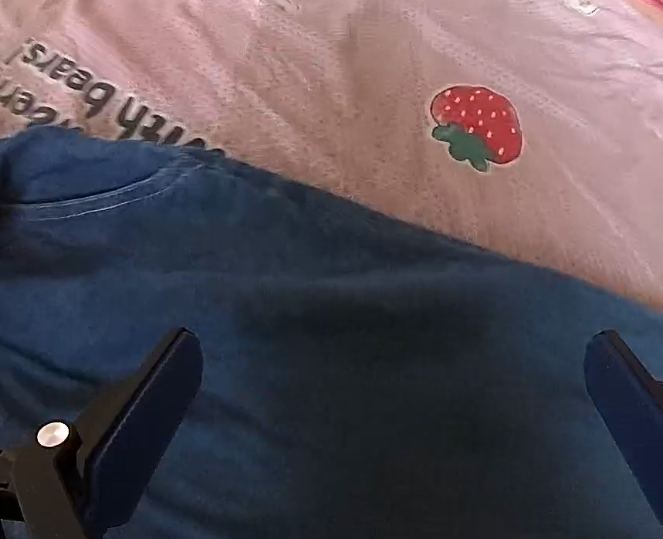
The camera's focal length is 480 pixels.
Find the depth of the pink strawberry-print bedspread at x=398, y=43.
a) 14.8 cm
b) 4.4 cm
c) 8.0 cm
d) 27.1 cm
Answer: d) 27.1 cm
Estimate the distance that separates the spot at x=567, y=300 and the pink strawberry-print bedspread at x=398, y=43.
a) 35.6 cm
b) 19.0 cm
Answer: b) 19.0 cm
What's the distance to the spot at x=196, y=352 from the camera position?
a) 7.7 cm
b) 23.1 cm
c) 16.0 cm
d) 11.1 cm
Answer: d) 11.1 cm
Which is the more distant of the spot at x=567, y=300 and the spot at x=98, y=416?
a) the spot at x=567, y=300
b) the spot at x=98, y=416
Answer: a) the spot at x=567, y=300
Along the optical axis, what's the offset from the spot at x=412, y=384 to the spot at x=540, y=32?
a) 22.1 cm
b) 14.3 cm
c) 34.2 cm
d) 9.2 cm
Answer: b) 14.3 cm
What is the Euclidean distance between the spot at x=475, y=408 and the spot at x=196, y=352?
a) 5.3 cm
b) 10.0 cm
c) 19.0 cm
d) 2.8 cm
Answer: b) 10.0 cm
How far do you reckon the spot at x=540, y=32 is from the spot at x=441, y=452?
a) 31.2 cm
b) 17.7 cm
Answer: a) 31.2 cm
